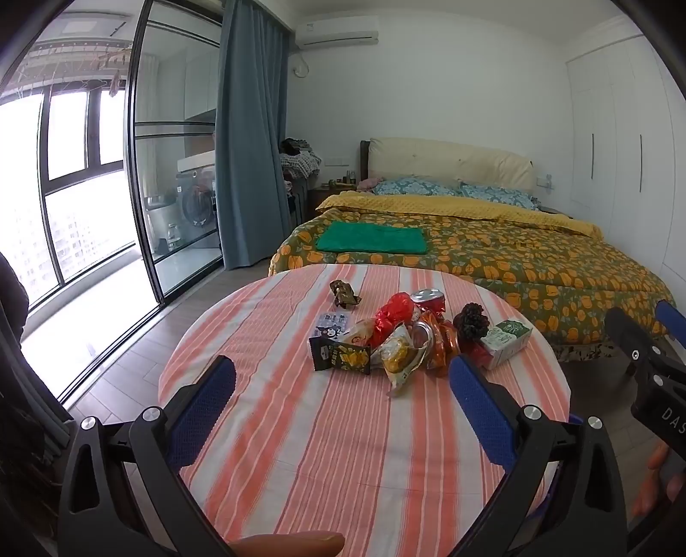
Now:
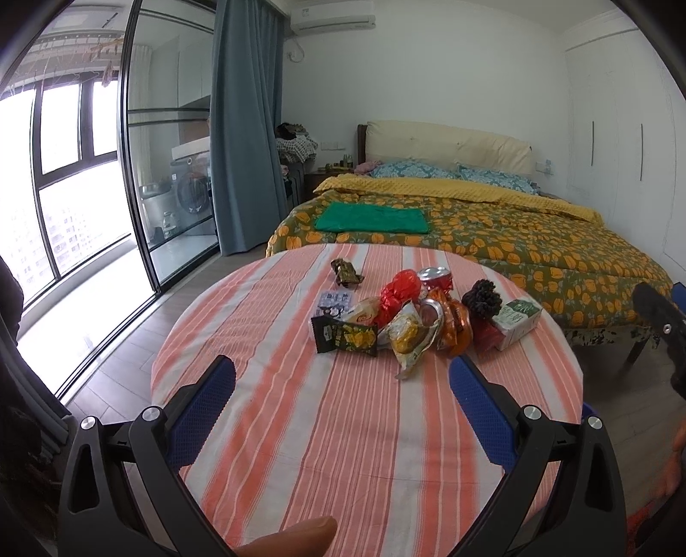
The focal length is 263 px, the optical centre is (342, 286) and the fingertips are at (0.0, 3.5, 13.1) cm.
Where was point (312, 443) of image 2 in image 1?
[308, 453]
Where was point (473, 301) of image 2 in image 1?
[462, 324]
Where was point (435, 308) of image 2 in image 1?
[425, 330]
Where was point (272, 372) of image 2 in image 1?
[272, 388]
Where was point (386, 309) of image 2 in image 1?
[380, 330]
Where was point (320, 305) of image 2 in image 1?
[318, 326]
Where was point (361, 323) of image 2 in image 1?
[355, 344]
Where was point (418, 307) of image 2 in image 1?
[410, 329]
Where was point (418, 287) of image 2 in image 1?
[411, 310]
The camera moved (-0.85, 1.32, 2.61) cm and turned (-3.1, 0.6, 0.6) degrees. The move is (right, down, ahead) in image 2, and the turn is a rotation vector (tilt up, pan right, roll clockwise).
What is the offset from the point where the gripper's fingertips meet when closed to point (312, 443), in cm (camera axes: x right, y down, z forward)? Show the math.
In image 1: (308, 453)
Lens distortion: too large to triangulate
Depth ≈ 22.3 cm
Right of the camera ≈ -2.9 cm
Down from the camera ≈ 15.4 cm
Offset = (right, down, depth) − fingertips = (-2.9, 15.4, 22.3) − (0.0, 3.5, 13.1) = (-2.9, 11.9, 9.2) cm
Between the fingers? no
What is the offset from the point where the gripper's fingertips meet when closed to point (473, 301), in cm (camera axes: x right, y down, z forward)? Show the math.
In image 1: (462, 324)
Lens distortion: too large to triangulate
Depth ≈ 31.6 cm
Right of the camera ≈ 17.4 cm
Down from the camera ≈ 1.9 cm
Offset = (right, down, depth) − fingertips = (17.4, 1.9, 31.6) − (0.0, 3.5, 13.1) = (17.4, -1.6, 18.5) cm
Between the fingers? no
